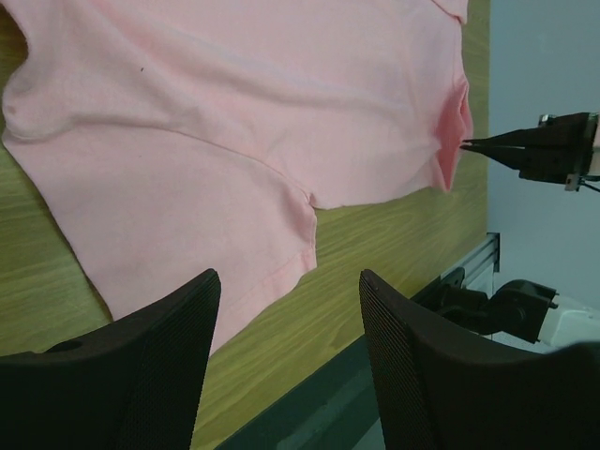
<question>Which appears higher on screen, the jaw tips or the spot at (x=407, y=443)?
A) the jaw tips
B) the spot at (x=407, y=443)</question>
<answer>A</answer>
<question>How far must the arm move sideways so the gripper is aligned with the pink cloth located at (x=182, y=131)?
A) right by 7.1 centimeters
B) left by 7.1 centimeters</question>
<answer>B</answer>
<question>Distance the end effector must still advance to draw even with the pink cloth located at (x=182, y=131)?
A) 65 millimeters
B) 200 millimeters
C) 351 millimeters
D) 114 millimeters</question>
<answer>D</answer>
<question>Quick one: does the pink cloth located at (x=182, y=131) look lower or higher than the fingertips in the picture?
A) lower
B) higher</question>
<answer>B</answer>
